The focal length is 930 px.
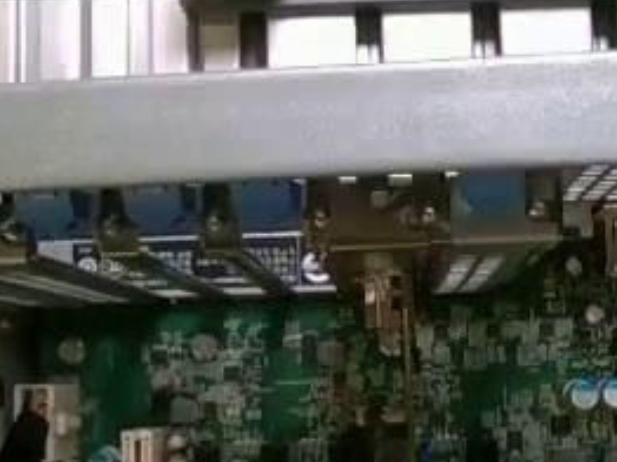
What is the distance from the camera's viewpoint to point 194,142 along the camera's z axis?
0.450ft

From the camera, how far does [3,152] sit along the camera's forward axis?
0.457 feet

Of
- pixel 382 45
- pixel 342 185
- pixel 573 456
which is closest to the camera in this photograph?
pixel 342 185

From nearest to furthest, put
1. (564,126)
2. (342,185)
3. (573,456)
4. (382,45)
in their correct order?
(564,126), (342,185), (573,456), (382,45)

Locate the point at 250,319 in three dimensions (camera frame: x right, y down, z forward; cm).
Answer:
(-1.8, 2.8, 28.7)

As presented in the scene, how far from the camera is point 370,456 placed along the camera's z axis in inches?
10.88

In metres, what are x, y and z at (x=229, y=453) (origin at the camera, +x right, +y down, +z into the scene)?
(-0.024, 0.068, 0.280)

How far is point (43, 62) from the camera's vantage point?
323 mm

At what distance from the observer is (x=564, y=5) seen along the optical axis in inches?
12.41

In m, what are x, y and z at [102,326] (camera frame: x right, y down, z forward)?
(-0.065, 0.030, 0.291)

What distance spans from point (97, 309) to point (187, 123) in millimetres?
166

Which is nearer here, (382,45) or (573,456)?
(573,456)

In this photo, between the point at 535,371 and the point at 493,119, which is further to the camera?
the point at 535,371

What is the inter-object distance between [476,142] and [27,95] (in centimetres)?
6.7

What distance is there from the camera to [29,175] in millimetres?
139

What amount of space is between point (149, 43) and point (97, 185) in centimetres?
19.4

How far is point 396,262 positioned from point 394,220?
0.100 feet

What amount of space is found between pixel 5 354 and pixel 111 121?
16.8 cm

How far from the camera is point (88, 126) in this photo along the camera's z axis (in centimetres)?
13.9

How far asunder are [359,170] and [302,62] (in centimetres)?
18.8

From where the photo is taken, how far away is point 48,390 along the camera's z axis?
0.266 metres

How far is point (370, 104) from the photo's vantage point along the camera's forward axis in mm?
136
